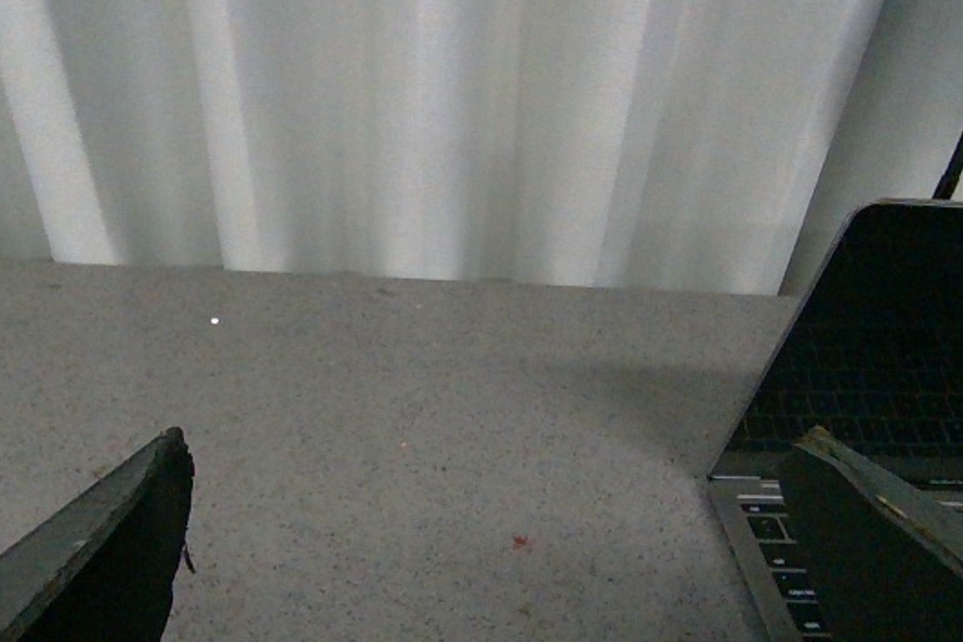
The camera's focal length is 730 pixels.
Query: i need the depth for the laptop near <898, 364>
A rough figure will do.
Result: In camera coordinates, the laptop near <898, 364> has a depth of 36 cm.
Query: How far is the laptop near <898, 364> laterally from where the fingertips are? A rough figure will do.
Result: To line the gripper up with the laptop near <898, 364>, it needs to move 23 cm right.
